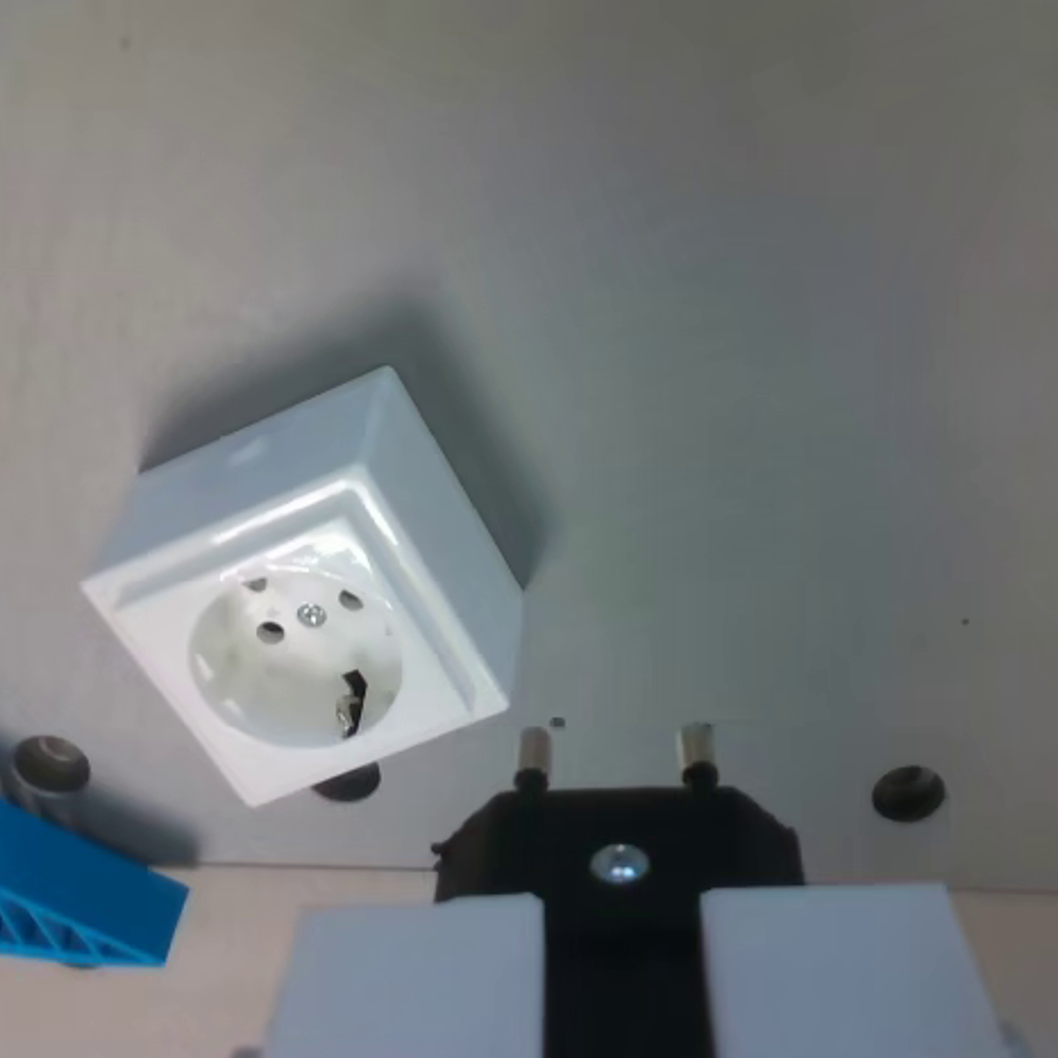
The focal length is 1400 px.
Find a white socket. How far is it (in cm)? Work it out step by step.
Location: (303, 577)
Edge pixels: (146, 669), (479, 523)
Span in the image = √((479 - 146)² + (669 - 523)²) = 364 px
Actual span ≈ 7.3 cm
Depth = focal length × actual span / span in the image = 1400 × 7.3 / 364 = 28.1 cm
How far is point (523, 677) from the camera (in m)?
0.326
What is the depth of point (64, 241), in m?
0.274
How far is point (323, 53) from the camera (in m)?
0.256
